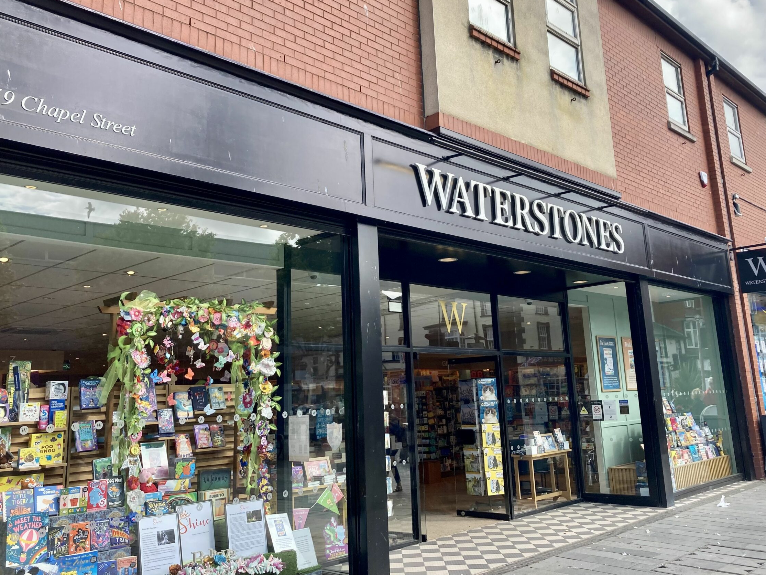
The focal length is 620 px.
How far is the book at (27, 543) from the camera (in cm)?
361.5
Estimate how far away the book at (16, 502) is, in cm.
367.4
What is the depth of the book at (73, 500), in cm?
386.3
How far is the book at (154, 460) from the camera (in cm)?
428.1
